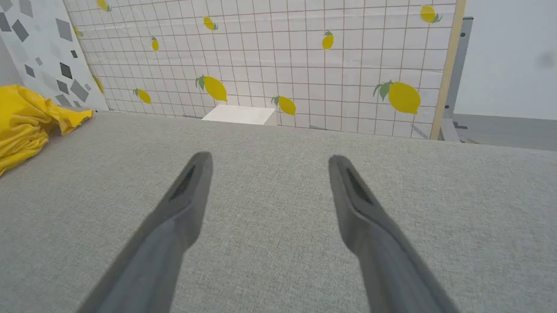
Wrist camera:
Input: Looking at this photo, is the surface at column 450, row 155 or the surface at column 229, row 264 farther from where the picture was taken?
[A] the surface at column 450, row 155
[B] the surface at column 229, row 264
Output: [A]
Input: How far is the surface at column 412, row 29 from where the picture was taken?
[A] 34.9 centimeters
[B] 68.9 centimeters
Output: [B]
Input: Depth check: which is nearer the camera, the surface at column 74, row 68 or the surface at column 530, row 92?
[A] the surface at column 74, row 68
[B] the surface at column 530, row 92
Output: [B]
